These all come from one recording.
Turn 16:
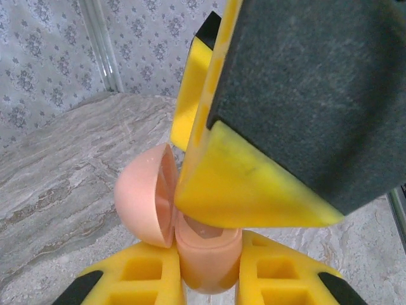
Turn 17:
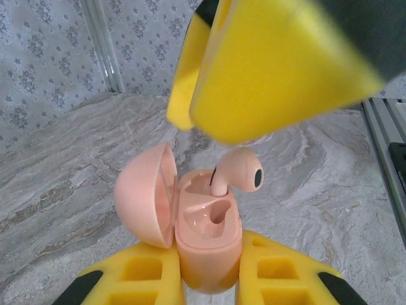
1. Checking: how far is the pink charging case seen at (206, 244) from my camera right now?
6.9 cm.
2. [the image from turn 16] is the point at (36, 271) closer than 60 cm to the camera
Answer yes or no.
Yes.
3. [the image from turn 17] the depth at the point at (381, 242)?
28.5 cm.
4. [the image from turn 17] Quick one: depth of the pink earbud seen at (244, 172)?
7.5 cm.
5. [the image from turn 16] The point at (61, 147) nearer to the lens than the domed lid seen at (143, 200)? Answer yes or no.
No.
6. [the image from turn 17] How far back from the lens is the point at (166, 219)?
7.5 cm.
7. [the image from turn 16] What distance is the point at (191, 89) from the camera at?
14.2 cm.
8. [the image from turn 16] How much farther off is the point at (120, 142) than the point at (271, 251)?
43.6 cm.
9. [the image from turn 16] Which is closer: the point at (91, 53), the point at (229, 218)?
The point at (229, 218).
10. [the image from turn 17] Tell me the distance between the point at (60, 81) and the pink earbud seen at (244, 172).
72.9 cm.
